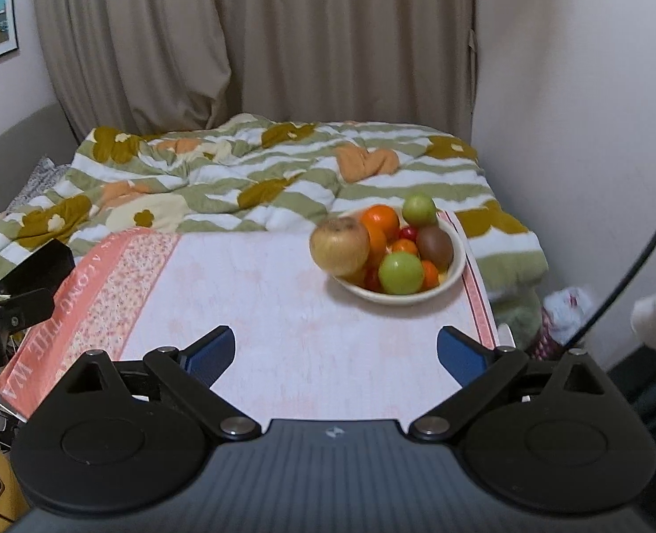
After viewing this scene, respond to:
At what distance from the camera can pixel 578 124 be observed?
61.0cm

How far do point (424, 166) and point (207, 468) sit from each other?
3.584 ft

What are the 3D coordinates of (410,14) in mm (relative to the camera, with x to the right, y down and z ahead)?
(358, -1092, 1098)

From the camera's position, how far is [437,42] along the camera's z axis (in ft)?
3.831

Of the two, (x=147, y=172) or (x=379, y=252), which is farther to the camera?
(x=147, y=172)

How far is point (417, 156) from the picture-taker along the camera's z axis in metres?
1.074

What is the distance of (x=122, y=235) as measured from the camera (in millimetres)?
548

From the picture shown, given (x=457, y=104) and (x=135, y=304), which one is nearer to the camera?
(x=135, y=304)

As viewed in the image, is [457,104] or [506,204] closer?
[506,204]

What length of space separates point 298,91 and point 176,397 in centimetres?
158.7

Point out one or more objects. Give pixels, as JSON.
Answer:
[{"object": "cloth", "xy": [41, 338]}]

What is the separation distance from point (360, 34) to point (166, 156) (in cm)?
96.0

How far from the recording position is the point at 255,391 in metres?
0.331

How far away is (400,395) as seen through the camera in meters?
0.319

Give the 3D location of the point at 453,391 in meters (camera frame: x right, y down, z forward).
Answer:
(0.131, 0.134, 0.315)

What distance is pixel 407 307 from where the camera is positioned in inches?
15.87

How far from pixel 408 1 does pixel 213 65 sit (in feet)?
2.920

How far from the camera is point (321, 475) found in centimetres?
4.6
